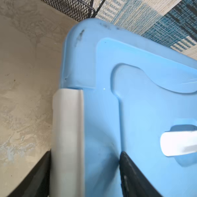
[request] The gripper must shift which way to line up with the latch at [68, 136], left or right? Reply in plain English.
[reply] Left, I think.
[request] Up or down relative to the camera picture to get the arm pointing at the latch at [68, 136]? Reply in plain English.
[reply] Shift up, then it points at the latch at [68, 136].
